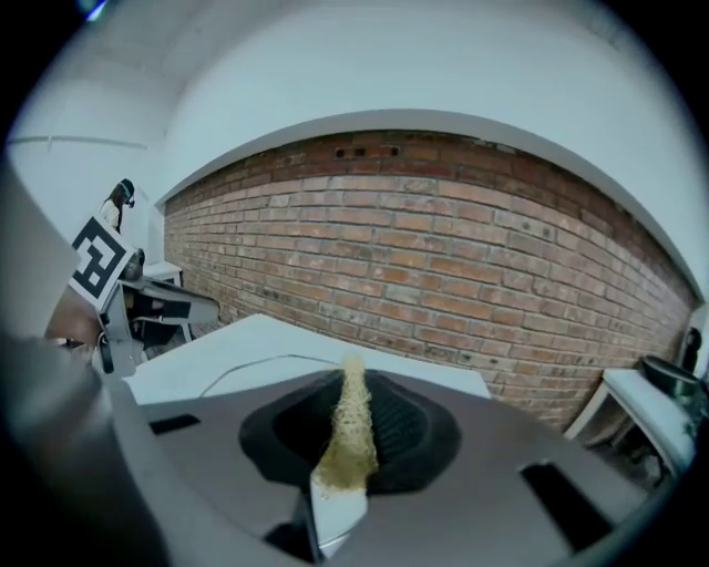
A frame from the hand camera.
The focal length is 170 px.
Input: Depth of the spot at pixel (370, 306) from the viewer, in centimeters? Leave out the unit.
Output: 57.6
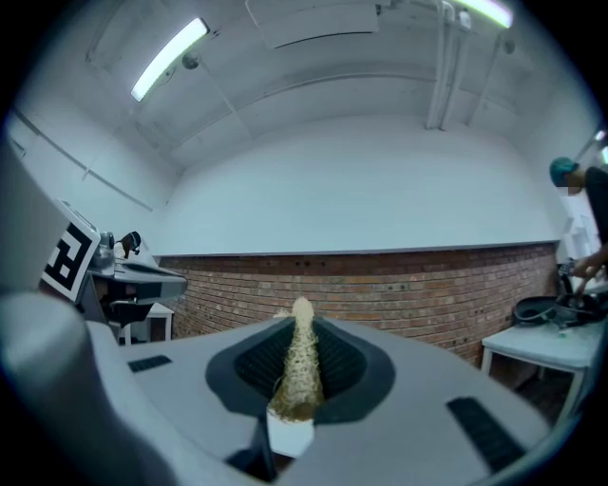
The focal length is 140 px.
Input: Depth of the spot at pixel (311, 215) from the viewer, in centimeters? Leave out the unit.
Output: 99.5
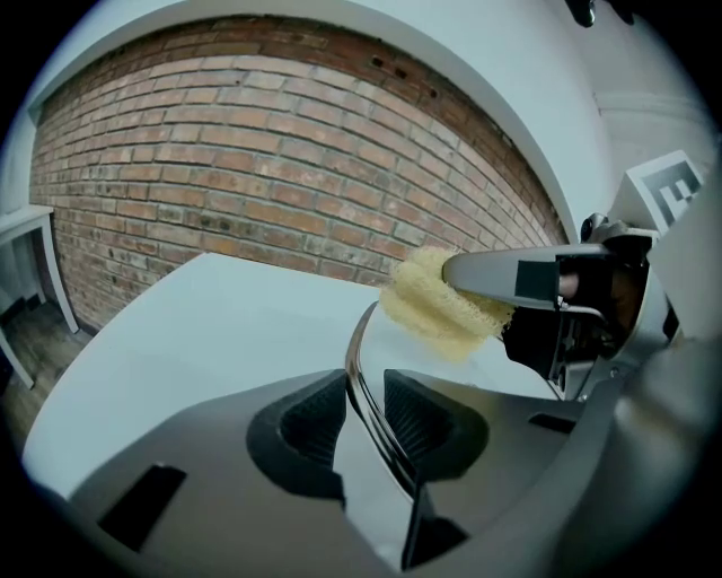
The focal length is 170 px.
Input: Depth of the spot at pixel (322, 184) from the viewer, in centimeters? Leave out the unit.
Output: 39.8
